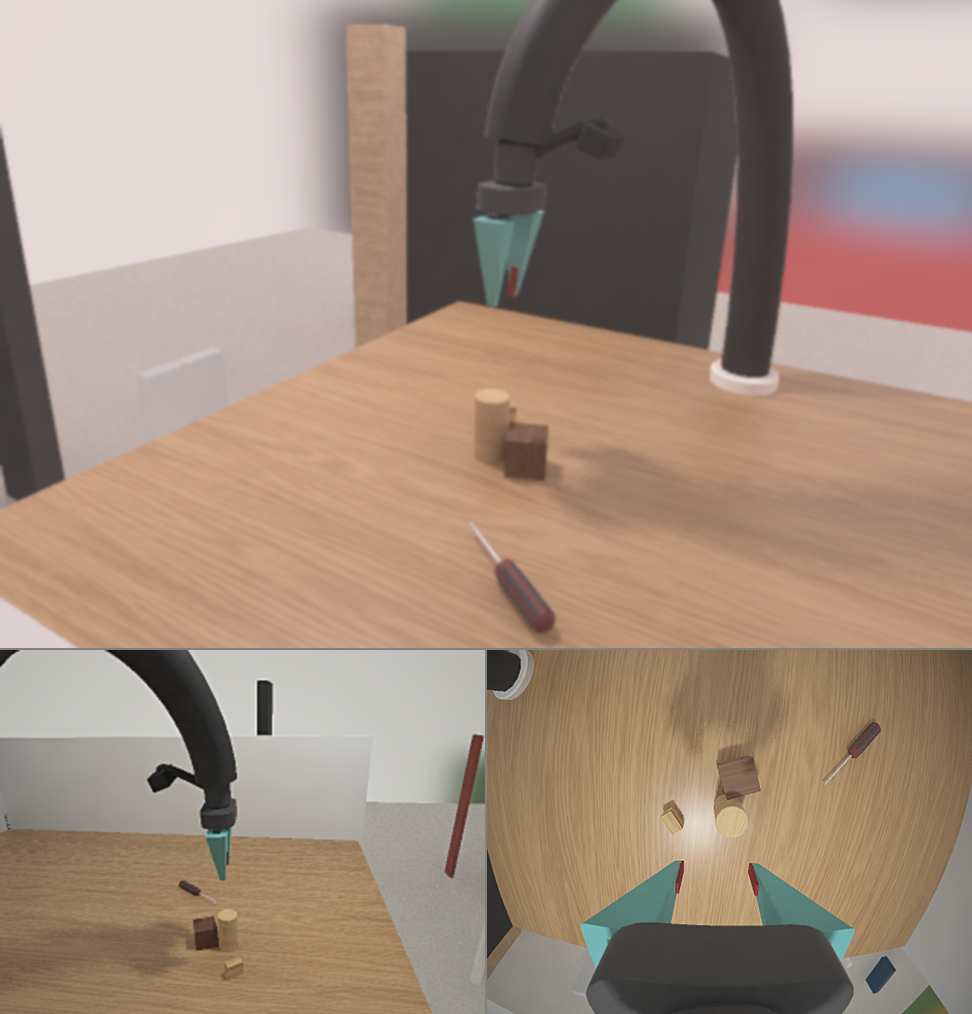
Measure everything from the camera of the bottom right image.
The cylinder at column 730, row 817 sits 26 centimeters from the camera.
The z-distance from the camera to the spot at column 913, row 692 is 29 centimeters.
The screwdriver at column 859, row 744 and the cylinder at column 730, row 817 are 22 centimeters apart.
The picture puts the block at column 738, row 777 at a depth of 28 centimeters.
